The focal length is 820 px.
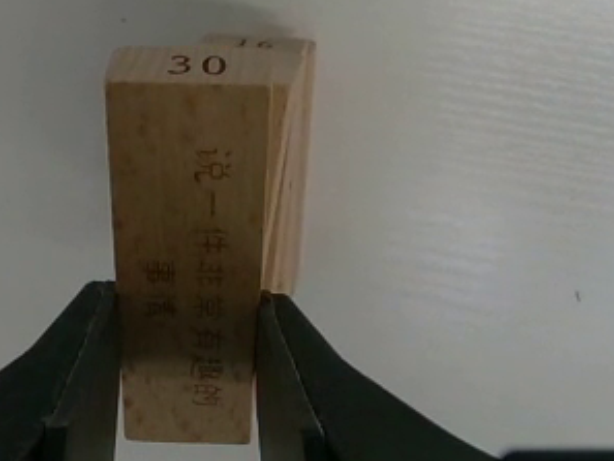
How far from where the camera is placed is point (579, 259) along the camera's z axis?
24.3 cm

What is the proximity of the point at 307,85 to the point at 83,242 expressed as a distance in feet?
0.303

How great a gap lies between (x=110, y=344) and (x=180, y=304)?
0.059 ft

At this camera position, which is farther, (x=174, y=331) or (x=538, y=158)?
(x=538, y=158)

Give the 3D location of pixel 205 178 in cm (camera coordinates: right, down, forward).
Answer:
(-1.6, -0.8, 12.5)

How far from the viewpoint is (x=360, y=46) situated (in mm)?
222

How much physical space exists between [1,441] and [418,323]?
0.631 feet

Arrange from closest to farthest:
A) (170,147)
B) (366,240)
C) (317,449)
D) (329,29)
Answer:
(317,449) → (170,147) → (329,29) → (366,240)

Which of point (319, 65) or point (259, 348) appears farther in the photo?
point (319, 65)

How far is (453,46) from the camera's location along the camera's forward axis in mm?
220

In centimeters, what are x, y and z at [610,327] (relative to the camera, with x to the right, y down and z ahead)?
(8.8, 2.8, 25.2)

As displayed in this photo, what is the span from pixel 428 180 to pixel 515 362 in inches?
2.57

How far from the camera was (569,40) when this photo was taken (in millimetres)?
217

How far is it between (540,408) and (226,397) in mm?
150

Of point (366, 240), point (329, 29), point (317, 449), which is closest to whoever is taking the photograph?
point (317, 449)

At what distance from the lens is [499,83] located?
22.4 centimetres

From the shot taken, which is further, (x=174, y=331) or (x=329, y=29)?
(x=329, y=29)

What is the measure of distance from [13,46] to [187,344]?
13.5cm

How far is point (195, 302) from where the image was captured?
0.447 feet

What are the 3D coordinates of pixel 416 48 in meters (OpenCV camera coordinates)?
(0.029, -0.049, 0.221)

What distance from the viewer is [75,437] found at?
0.084 m

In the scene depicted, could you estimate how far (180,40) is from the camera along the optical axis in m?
0.226

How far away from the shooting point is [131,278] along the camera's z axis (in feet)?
0.436
